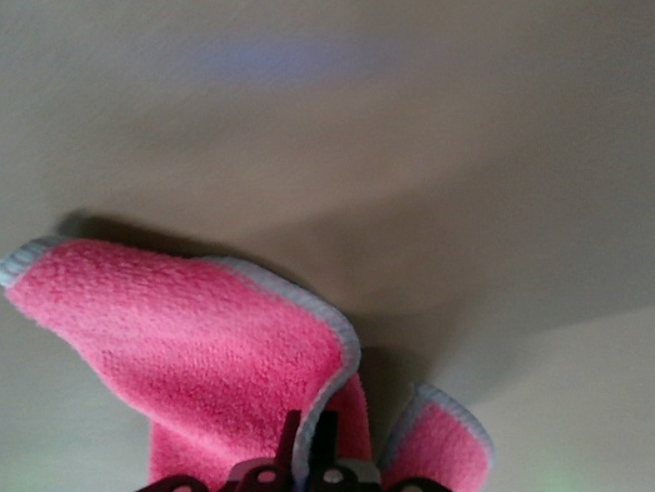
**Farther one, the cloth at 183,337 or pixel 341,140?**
Of the cloth at 183,337 and pixel 341,140, the one farther from the camera is the cloth at 183,337.

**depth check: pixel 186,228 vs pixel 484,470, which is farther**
For pixel 186,228 versus pixel 484,470, the deeper object is pixel 484,470.

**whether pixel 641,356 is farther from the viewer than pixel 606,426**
no

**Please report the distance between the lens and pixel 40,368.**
The distance from the camera to pixel 40,368 comes out to 189 millimetres.

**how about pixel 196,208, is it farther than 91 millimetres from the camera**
yes

